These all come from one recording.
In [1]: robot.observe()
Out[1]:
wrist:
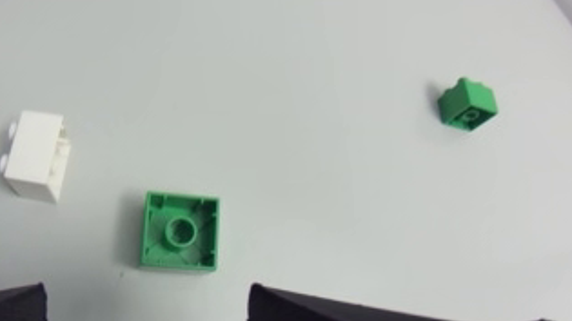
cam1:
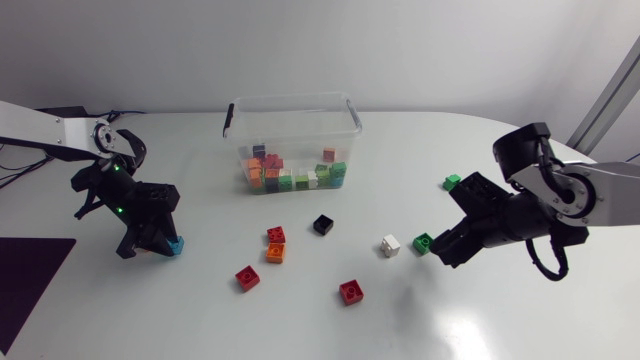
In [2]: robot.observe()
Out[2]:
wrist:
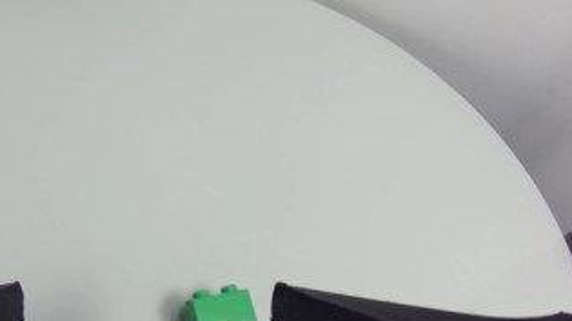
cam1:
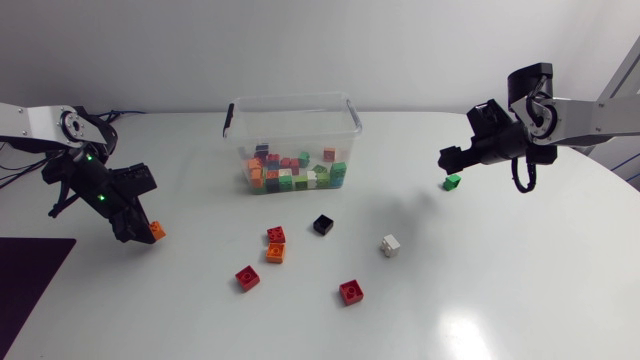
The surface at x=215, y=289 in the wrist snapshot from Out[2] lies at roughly 0.232 metres from the camera.
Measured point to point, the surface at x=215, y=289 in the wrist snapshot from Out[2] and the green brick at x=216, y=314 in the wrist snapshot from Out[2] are 0.039 metres apart.
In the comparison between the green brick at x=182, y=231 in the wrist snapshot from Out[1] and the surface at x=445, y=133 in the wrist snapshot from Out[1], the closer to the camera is the green brick at x=182, y=231 in the wrist snapshot from Out[1].
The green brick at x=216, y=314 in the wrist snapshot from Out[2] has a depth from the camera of 0.193 metres.
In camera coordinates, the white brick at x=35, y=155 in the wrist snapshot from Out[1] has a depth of 0.144 metres.
